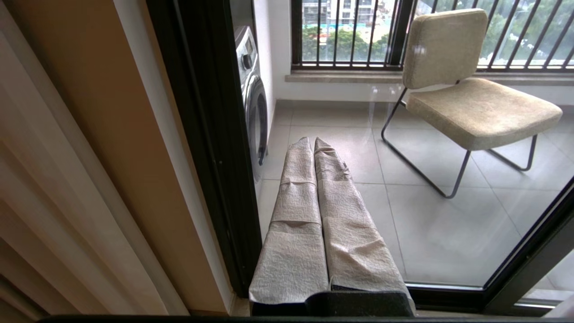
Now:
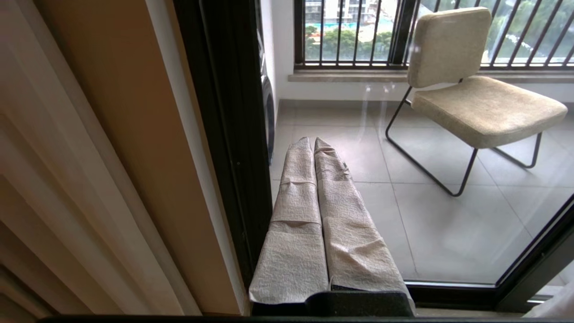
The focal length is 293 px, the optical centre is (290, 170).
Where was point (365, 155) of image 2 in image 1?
[360, 156]
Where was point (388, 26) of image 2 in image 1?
[385, 27]
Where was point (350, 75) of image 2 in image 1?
[347, 75]
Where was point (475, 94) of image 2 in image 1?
[470, 96]
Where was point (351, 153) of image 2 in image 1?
[347, 153]
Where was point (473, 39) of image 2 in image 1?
[469, 41]
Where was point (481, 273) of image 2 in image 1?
[469, 275]
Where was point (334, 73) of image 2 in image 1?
[331, 73]
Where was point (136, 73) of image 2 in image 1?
[110, 74]
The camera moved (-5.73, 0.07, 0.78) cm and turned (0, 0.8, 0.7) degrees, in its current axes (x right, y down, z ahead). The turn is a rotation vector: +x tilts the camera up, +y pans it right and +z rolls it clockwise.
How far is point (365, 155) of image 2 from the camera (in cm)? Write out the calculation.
Match in image 1: (360, 156)
Lens distortion: small
Corrected for the turn = (360, 156) rotated by (0, -0.8, -0.7) degrees = (356, 155)
Disparity in x = 356 - 365 = -9 px, too small to triangulate
Depth: about 182.8 cm
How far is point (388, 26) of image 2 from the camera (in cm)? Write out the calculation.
Match in image 1: (385, 27)
Lens distortion: small
Corrected for the turn = (385, 27) rotated by (0, -0.8, -0.7) degrees = (379, 27)
Disparity in x = 379 - 388 = -9 px, too small to triangulate
Depth: about 192.9 cm
